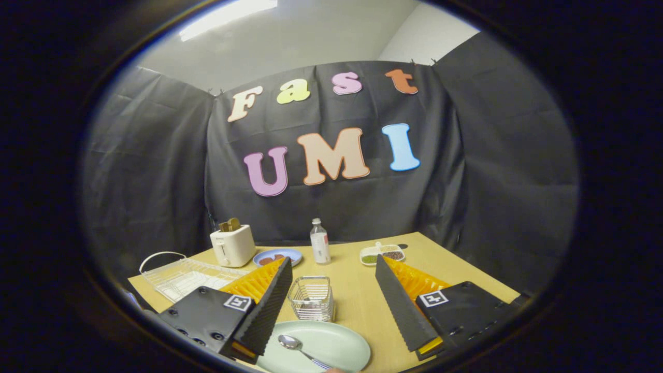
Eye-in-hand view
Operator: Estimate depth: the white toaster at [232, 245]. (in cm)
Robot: 50.6 cm
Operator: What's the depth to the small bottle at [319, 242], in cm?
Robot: 55.8 cm
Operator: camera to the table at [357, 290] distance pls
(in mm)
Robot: 380 mm
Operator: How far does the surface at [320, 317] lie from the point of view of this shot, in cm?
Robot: 24.7 cm
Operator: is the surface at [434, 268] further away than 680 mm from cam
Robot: no
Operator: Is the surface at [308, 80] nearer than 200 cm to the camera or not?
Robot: yes
